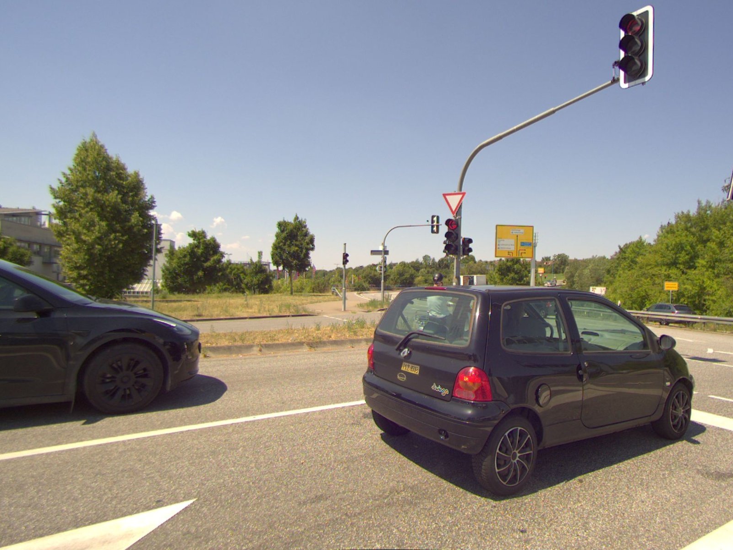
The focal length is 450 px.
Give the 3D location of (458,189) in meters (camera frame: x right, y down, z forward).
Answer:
(3.00, -2.67, 14.52)

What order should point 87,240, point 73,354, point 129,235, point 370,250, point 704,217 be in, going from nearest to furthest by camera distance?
point 73,354 < point 87,240 < point 129,235 < point 370,250 < point 704,217

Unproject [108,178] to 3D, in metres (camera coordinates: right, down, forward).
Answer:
(-13.18, -4.73, 23.96)

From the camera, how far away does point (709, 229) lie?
118 ft

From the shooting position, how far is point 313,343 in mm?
9295

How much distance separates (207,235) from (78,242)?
20464 mm

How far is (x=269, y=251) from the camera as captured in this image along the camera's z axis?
45260 millimetres

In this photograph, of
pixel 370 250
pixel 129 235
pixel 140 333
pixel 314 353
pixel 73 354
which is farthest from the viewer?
pixel 370 250

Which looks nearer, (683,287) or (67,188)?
(67,188)

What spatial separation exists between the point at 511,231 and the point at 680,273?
17.4 m

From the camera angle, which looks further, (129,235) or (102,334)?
(129,235)

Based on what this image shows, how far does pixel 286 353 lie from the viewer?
8.19 meters

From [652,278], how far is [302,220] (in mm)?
35283

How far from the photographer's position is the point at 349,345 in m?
9.42

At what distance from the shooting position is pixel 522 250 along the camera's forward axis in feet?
162

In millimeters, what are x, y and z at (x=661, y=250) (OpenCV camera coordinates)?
(26933, -2118, 39705)

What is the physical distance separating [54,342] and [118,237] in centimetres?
2151

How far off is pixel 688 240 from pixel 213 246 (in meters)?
42.9

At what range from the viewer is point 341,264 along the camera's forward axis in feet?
76.3

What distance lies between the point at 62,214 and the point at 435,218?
24.0 meters

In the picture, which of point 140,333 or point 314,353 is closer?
point 140,333

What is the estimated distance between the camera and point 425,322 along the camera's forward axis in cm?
378

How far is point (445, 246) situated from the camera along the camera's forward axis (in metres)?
14.4
